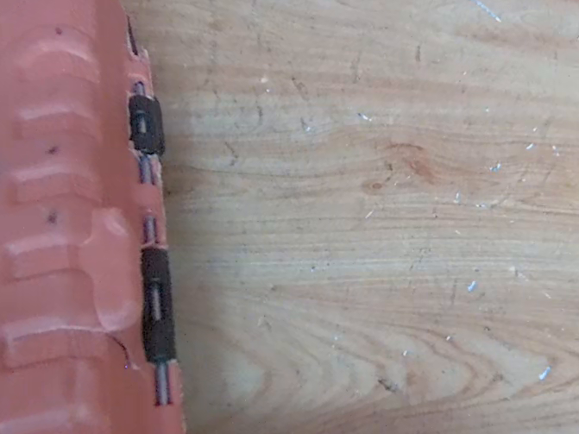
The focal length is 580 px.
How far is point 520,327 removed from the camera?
176 millimetres

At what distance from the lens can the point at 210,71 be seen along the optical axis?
262mm

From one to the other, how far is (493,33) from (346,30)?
6.6cm

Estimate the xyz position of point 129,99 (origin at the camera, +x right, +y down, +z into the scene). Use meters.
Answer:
(-0.045, -0.032, 0.193)

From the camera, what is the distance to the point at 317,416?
16.9 centimetres

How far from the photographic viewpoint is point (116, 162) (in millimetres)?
170

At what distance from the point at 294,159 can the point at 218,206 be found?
0.033 metres

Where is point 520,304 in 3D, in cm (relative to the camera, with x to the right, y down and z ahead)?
(7.7, 2.7, 18.0)

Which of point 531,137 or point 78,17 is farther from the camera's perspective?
point 531,137

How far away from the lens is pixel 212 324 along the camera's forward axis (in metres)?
0.192

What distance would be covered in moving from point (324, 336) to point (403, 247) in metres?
0.042

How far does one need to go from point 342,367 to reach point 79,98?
10.0cm

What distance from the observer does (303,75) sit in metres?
0.255

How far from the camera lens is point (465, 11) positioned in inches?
10.62

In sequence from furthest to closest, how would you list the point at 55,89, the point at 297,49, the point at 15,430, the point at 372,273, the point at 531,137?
the point at 297,49 → the point at 531,137 → the point at 372,273 → the point at 55,89 → the point at 15,430

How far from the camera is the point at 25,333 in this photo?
0.132 m

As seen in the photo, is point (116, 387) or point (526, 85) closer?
point (116, 387)

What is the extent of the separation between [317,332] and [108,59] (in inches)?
3.86

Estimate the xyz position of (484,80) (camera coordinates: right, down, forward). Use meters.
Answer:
(0.084, -0.054, 0.242)

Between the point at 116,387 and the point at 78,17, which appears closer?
the point at 116,387

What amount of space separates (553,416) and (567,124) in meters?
0.117

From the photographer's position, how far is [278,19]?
0.912 ft

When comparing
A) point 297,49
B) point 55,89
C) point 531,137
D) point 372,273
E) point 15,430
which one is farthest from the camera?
point 297,49
